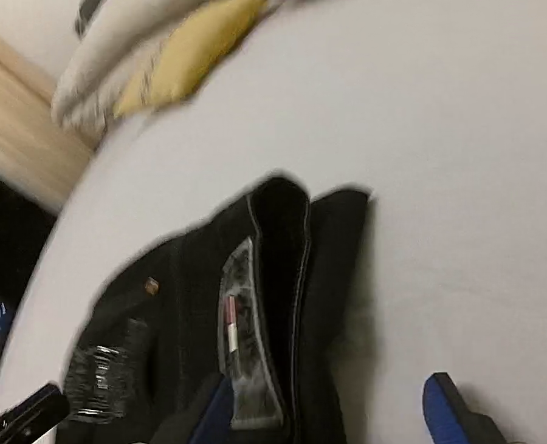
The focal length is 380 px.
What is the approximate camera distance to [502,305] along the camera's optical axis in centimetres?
14.6

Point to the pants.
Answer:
(180, 321)

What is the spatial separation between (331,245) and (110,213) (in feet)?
2.087

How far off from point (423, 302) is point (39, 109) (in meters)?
2.738

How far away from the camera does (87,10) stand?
1.851m

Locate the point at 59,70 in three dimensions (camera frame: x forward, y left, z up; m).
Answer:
(2.269, 1.583, 1.162)

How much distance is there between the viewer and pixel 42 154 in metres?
2.101

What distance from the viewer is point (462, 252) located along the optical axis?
177 millimetres

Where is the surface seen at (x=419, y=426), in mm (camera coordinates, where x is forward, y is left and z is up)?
(139, -63, -89)

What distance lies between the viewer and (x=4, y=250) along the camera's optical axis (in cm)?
157.6

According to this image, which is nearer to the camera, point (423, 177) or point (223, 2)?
point (423, 177)

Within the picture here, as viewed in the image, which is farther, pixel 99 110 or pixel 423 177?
pixel 99 110

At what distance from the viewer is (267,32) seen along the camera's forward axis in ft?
2.532

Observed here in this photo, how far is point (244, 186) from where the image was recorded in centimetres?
37.6

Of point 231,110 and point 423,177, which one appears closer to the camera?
point 423,177

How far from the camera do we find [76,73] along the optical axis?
146.0 centimetres

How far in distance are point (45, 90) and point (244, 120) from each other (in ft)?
8.167

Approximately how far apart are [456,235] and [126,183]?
0.725 metres
